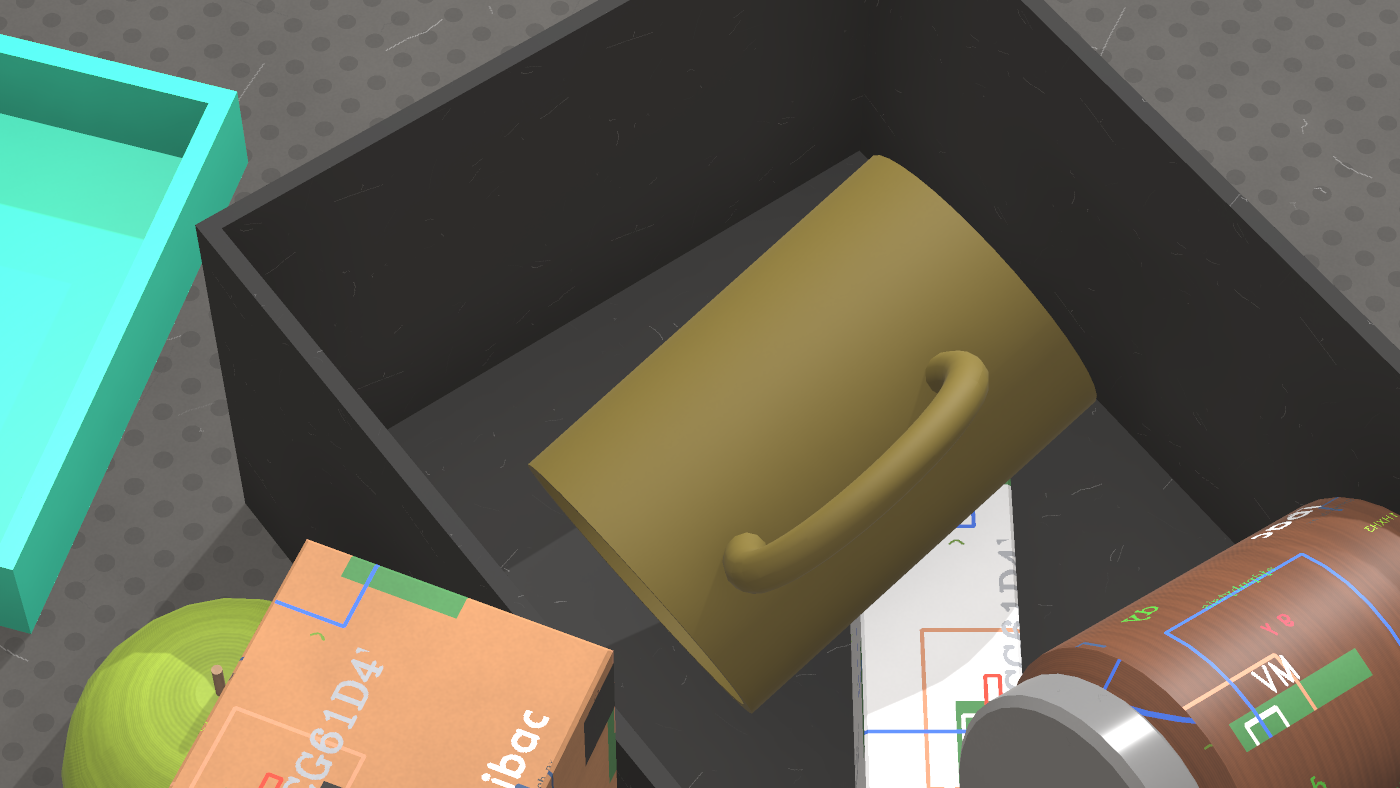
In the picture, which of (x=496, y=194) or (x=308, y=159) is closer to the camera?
(x=496, y=194)

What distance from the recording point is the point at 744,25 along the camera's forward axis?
927mm

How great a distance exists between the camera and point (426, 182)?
887mm

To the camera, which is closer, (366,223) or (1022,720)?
(1022,720)

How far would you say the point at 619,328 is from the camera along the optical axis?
38.40 inches

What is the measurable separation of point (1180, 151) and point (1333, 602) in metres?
0.118

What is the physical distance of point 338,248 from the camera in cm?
88.4

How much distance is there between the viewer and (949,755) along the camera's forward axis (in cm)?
85.3

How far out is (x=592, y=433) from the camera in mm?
855

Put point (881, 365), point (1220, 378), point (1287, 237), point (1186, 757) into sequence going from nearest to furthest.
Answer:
point (1186, 757), point (881, 365), point (1220, 378), point (1287, 237)

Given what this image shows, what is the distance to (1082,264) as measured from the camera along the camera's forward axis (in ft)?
3.055

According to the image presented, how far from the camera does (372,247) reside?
0.892 m

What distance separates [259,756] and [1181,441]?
1.103 ft

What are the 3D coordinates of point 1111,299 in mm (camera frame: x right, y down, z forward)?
(103, -24, 928)

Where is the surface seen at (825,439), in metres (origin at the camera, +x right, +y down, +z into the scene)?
(0.028, 0.010, 0.838)

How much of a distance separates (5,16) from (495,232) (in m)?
0.195

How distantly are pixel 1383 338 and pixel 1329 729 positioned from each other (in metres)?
0.096
